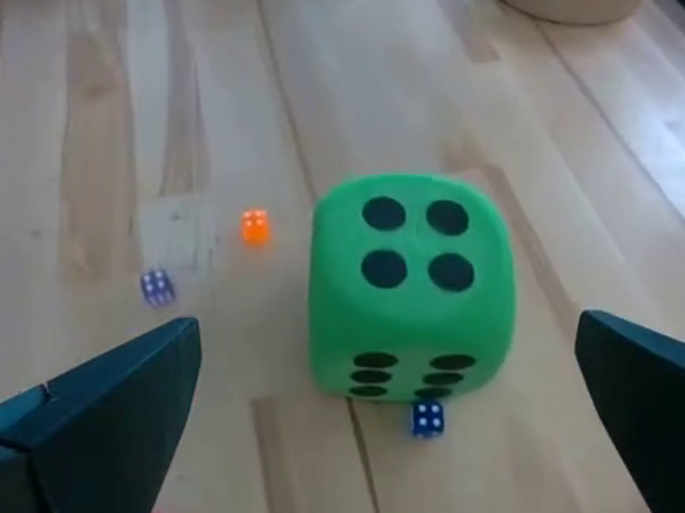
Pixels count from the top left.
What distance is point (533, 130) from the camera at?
0.347 metres

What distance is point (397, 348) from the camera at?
0.186 metres

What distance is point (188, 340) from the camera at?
0.099 metres

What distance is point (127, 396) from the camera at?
0.078 metres

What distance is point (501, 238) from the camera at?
0.204 metres

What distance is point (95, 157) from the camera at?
0.320 metres

